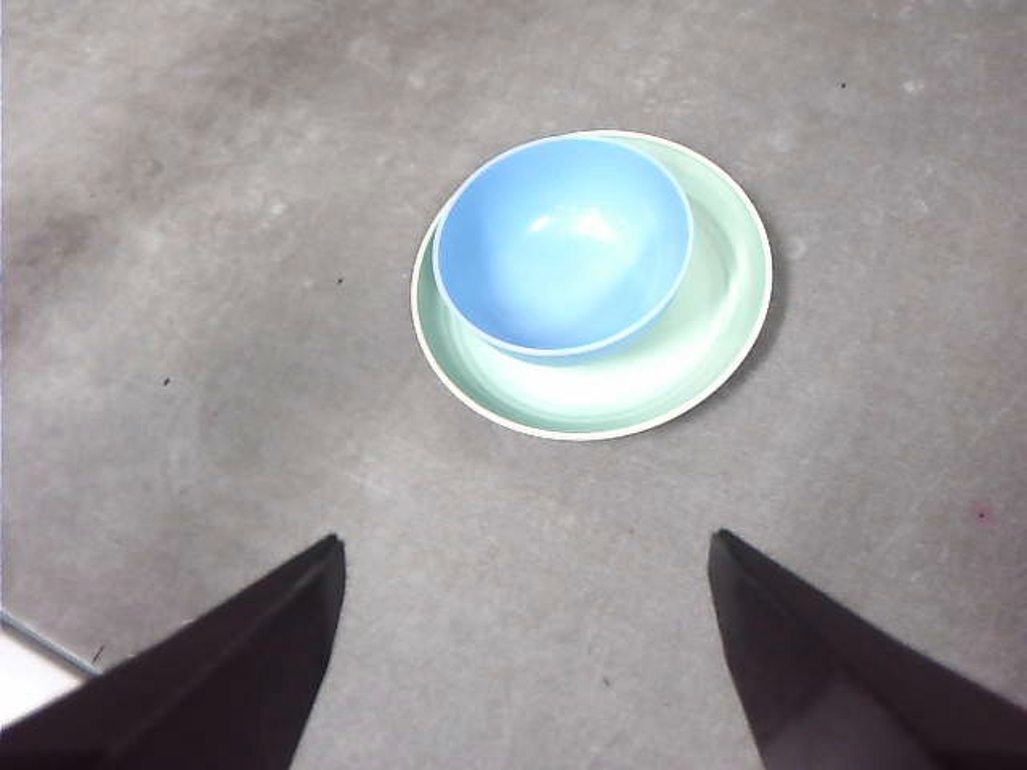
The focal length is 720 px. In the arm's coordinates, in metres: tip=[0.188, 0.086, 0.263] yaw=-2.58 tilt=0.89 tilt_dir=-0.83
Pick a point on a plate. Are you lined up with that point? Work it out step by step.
Plate: at (706, 344)
Where the gripper would land if lowered vertically: (636, 695)
Gap right in the image ≈ 0.051 m
Gap up in the image ≈ 0.176 m
Image right, in the arm's axes = (cos(yaw), sin(yaw)) = (cos(-2.58), sin(-2.58)) = (-0.846, -0.533)
Image up, in the arm's axes = (-sin(yaw), cos(yaw)) = (0.533, -0.846)
Move = gap right × image right + gap up × image up = 0.051 × (-0.846, -0.533) + 0.176 × (0.533, -0.846) = (0.051, -0.176) m
Target = tip + move = (0.188, 0.086) + (0.051, -0.176) = (0.239, -0.090) m
Distance to move = √(0.051² + (-0.176)²) = 0.183 m
Lined up (within 0.02 m)? 0.183 ≥ 0.02, so no
